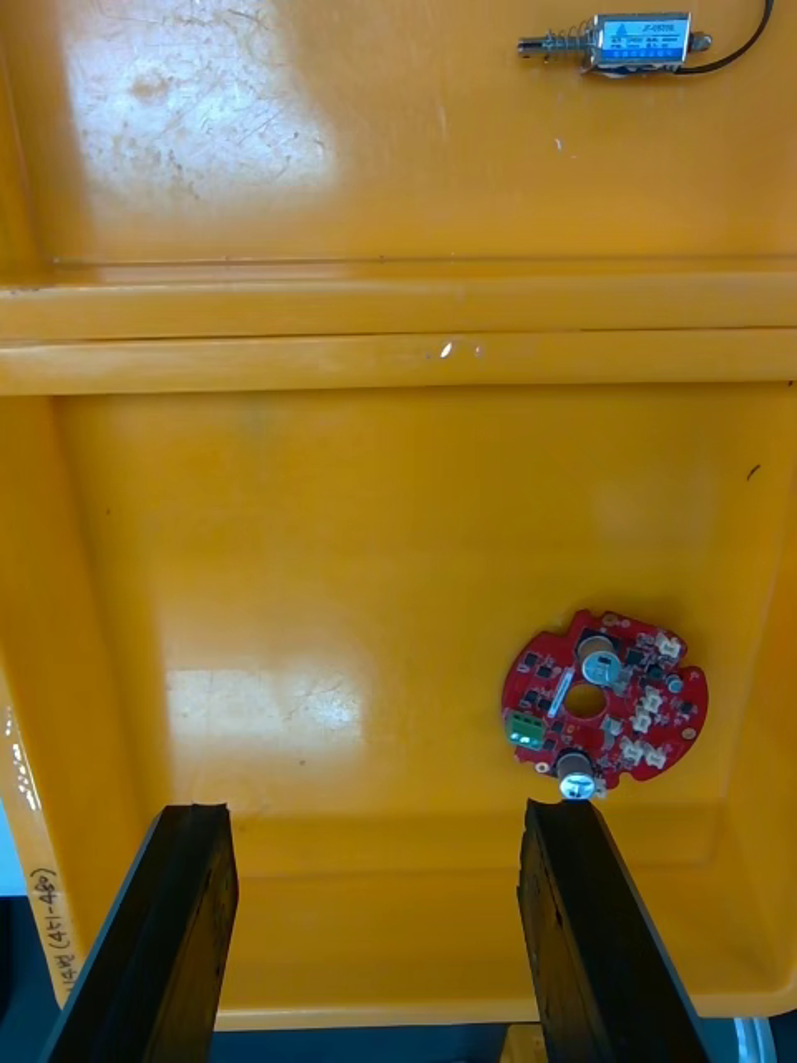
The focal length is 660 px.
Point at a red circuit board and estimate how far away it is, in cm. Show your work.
Position in the image: (638, 715)
Edge pixels: (514, 752), (683, 657)
Size in pixels = √((683 - 514)² + (752 - 657)²) = 194 px
True size ≈ 8.9 cm
Depth = focal length · true size / size in pixels = 660 · 8.9 / 194 = 30.3 cm
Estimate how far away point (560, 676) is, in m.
0.296
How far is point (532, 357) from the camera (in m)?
0.188
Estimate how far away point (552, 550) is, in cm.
28.0
